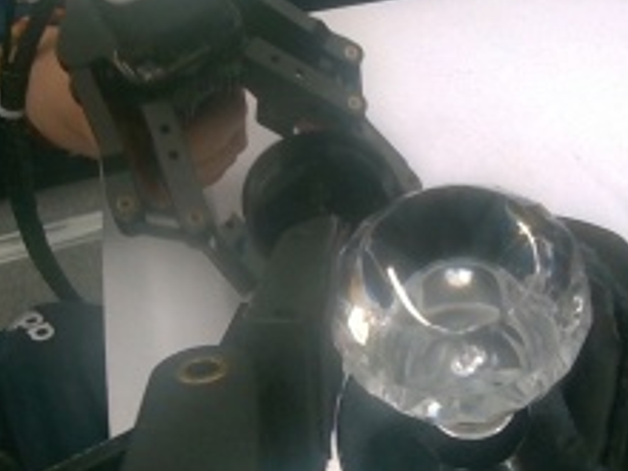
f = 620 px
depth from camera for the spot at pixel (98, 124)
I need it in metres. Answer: about 0.214 metres
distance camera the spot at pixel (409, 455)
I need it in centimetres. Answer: about 8.6 centimetres
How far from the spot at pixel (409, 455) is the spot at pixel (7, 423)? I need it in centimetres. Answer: about 26.6 centimetres
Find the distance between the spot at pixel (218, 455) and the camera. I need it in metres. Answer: about 0.058 metres
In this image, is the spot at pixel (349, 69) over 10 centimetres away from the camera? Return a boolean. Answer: true
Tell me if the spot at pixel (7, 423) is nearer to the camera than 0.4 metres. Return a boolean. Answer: true
